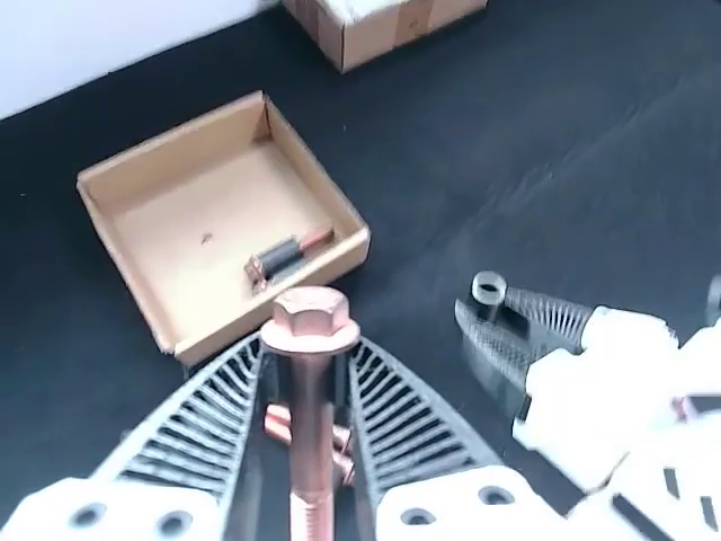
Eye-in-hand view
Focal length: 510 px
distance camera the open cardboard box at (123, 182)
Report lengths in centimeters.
about 41.0 cm

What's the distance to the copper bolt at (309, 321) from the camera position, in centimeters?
about 11.7 cm

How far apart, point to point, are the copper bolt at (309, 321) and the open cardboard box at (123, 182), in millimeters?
about 348 mm

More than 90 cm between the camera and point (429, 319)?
nope

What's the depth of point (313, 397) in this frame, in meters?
about 0.118 m

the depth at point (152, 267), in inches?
about 15.9 in

